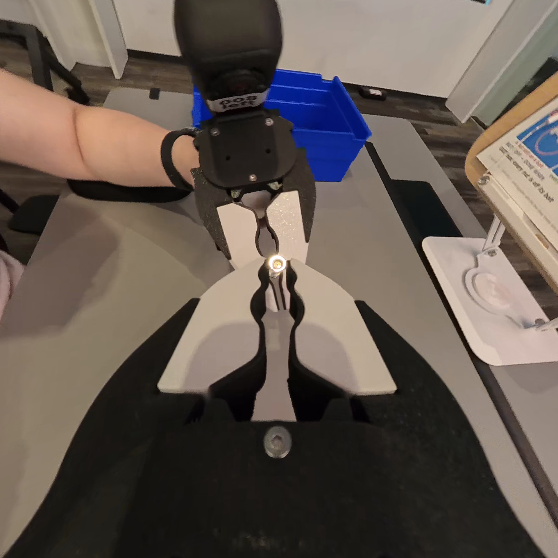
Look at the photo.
camera range gap the point at (379, 140) over the point at (50, 238): 10.4 inches
sensor-to-point at (312, 238) distance: 15.4 inches
the point at (379, 140) to the point at (492, 333) dist: 19.4 inches
true distance the point at (50, 238) to the point at (505, 146): 24.0 inches
the point at (425, 43) observed depth: 89.1 inches
the point at (425, 43) to the point at (219, 14) dist: 133.7 inches
the point at (219, 14) compared to the point at (505, 146), nearer: the point at (219, 14)
